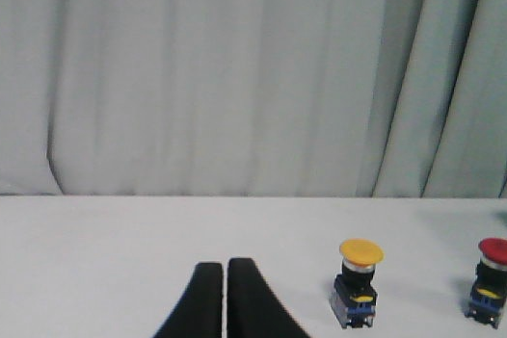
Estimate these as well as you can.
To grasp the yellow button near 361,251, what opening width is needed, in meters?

approximately 0.038 meters

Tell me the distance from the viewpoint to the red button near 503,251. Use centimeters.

approximately 44.5 centimeters

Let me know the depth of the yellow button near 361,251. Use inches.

approximately 17.1 inches

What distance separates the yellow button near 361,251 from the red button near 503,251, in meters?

approximately 0.135 meters

